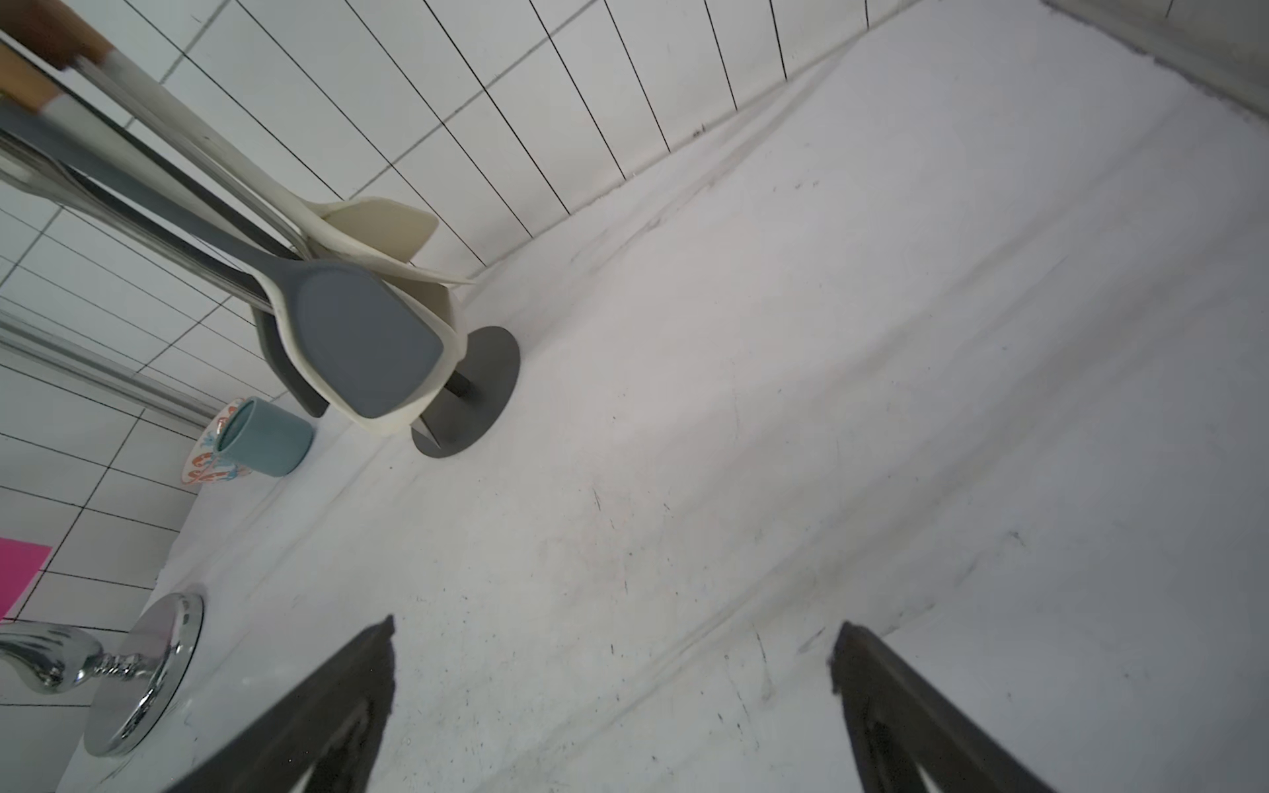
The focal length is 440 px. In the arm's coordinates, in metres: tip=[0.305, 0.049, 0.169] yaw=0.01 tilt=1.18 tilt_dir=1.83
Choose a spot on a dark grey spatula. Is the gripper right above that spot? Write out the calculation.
Dark grey spatula: at (367, 345)
Spot straight below the gripper: (786, 707)
Offset right in the image ≈ -0.198 m
Offset up in the image ≈ 0.183 m
Image right, in the arm's axes = (cos(yaw), sin(yaw)) = (cos(0.01), sin(0.01)) = (1.000, 0.010)
Image up, in the arm's axes = (-sin(yaw), cos(yaw)) = (-0.010, 1.000)
Move = offset right * image right + offset up * image up = -0.198 * (1.000, 0.010) + 0.183 * (-0.010, 1.000) = (-0.200, 0.181) m
Target = tip + move = (0.305, 0.049) + (-0.200, 0.181) = (0.105, 0.230) m
Distance to move = sqrt((-0.200)^2 + 0.181^2) = 0.270 m
Lined up (within 0.02 m)? 0.270 >= 0.02, so no
